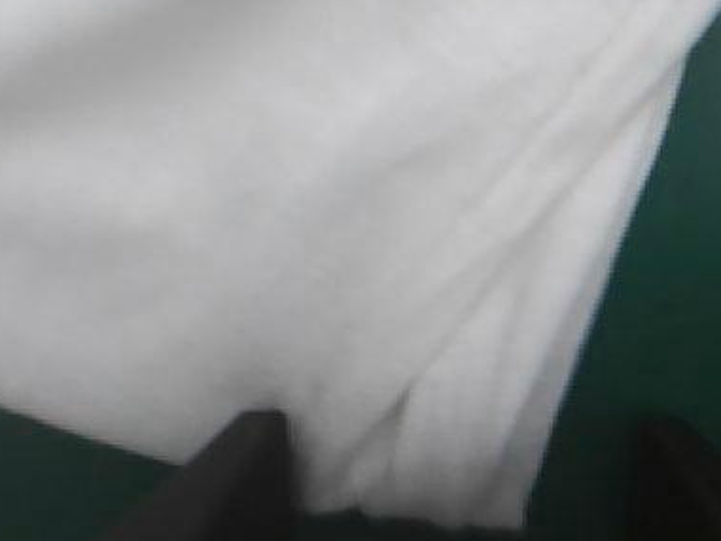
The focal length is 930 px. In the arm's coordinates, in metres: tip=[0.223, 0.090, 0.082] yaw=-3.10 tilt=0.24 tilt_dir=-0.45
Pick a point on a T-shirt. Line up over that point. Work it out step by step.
T-shirt: pixel (229, 114)
Going straight down, the gripper lands at: (464, 485)
Offset right in the picture ≈ -0.029 m
Offset up in the picture ≈ 0.048 m
Picture right, in the arm's axes = (cos(yaw), sin(yaw)) = (cos(-3.10), sin(-3.10)) = (-0.999, -0.042)
Picture up, in the arm's axes = (-sin(yaw), cos(yaw)) = (0.042, -0.999)
Move = offset right · picture right + offset up · picture up = -0.029 · (-0.999, -0.042) + 0.048 · (0.042, -0.999) = (0.031, -0.047) m
Target = tip + move = (0.223, 0.090) + (0.031, -0.047) = (0.254, 0.043) m
Distance to move = √(0.031² + (-0.047)²) = 0.056 m
Lined up before moving (within 0.02 m)? 0.056 ≥ 0.02, so no
